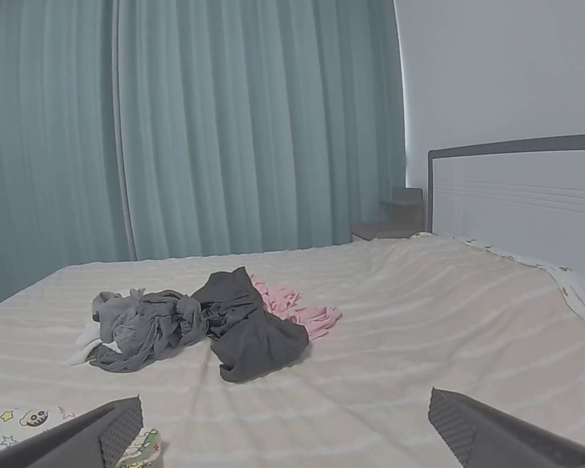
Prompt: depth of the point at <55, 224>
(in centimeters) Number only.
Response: 163.2

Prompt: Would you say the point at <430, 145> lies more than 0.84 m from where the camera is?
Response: Yes

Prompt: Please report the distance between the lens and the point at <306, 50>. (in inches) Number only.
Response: 65.3

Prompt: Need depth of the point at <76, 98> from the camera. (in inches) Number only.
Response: 59.4

